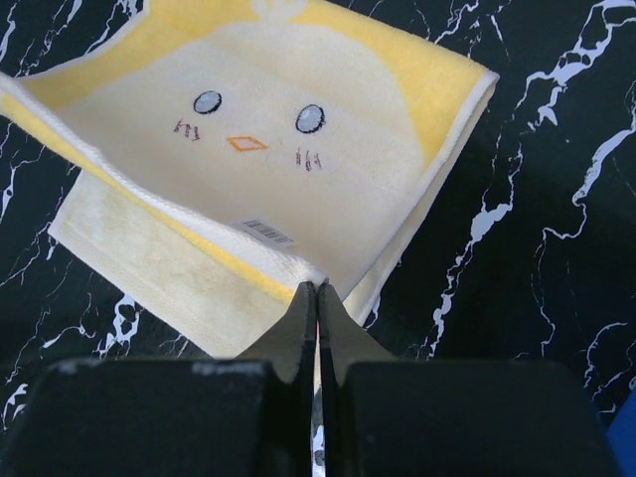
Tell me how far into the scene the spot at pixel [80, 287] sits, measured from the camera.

The distance between the lens and the spot at pixel [80, 287] is 11.6 inches.

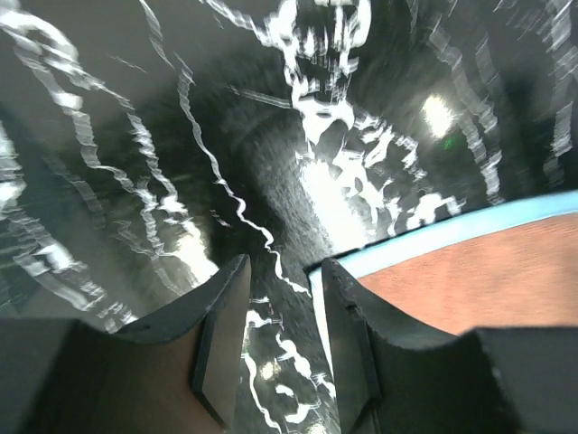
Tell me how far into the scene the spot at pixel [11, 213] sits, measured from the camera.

The distance between the lens and the spot at pixel [11, 213] is 6.9 inches.

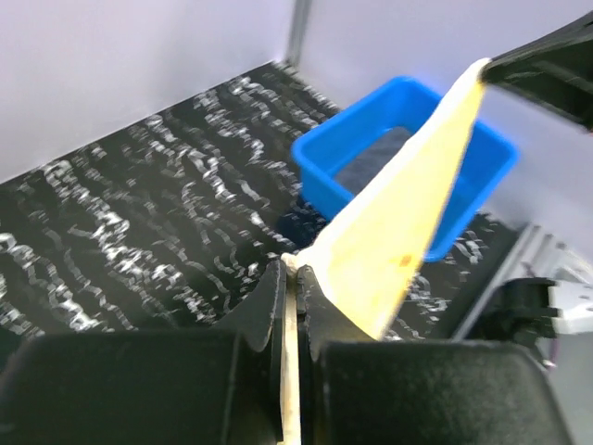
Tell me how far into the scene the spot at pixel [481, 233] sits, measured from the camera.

The distance between the lens and the spot at pixel [481, 233] is 29.7 inches.

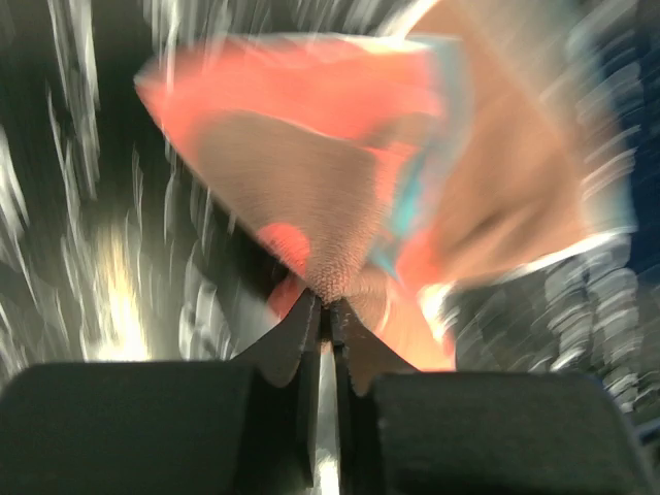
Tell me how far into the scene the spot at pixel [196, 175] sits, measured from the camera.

The distance between the lens and the spot at pixel [196, 175] is 9.6 inches.

